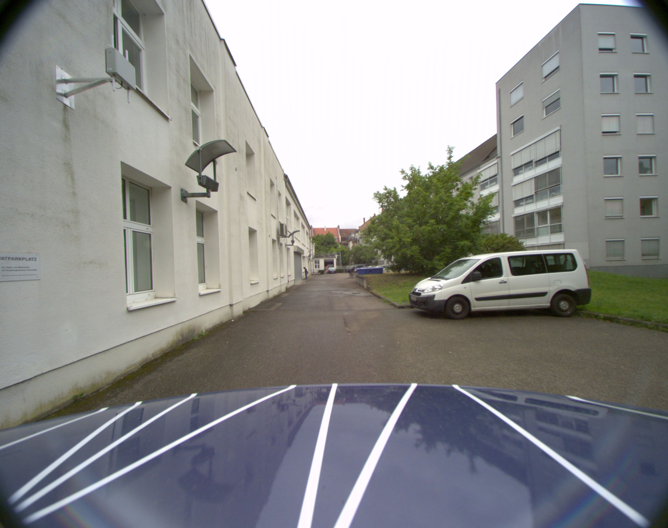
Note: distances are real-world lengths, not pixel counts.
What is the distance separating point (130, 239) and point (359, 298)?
10.1 metres

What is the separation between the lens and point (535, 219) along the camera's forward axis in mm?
21027

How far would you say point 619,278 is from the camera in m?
14.1

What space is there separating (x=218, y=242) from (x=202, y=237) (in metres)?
0.44

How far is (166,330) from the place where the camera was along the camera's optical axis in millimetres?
4518

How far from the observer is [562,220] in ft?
61.6

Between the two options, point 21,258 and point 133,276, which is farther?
point 133,276

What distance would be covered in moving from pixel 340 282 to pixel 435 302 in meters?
17.5

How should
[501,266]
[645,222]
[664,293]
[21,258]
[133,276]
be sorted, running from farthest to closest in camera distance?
[645,222] > [664,293] > [501,266] > [133,276] > [21,258]

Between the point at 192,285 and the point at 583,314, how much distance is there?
415 inches

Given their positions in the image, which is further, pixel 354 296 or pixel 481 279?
pixel 354 296

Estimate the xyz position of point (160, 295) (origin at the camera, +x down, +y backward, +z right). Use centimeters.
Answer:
(57, -466, -347)

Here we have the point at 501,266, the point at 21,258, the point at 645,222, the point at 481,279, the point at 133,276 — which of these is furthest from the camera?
the point at 645,222

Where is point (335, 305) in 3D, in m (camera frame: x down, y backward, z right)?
(1.74, -10.38, -0.01)

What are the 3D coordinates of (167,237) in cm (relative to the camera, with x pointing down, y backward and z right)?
(-58, -468, -335)

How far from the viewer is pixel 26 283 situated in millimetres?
2470

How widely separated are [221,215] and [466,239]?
43.4ft

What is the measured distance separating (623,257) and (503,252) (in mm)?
7323

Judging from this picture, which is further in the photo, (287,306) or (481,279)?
(287,306)

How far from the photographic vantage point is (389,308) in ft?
30.9

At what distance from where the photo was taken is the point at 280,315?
8.44 meters

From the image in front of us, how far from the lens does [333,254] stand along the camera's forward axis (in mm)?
61863

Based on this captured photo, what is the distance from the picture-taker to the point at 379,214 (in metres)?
18.8
